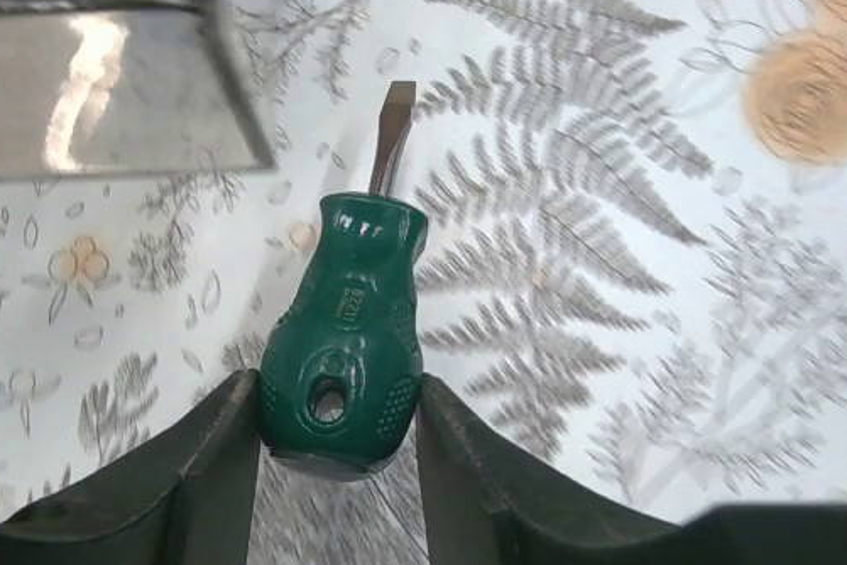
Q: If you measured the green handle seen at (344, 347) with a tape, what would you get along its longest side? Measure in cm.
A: Looks like 5.9 centimetres.
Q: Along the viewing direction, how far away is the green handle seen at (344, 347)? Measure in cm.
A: Around 12.8 centimetres.
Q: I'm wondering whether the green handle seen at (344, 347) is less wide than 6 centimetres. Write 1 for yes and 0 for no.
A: 1
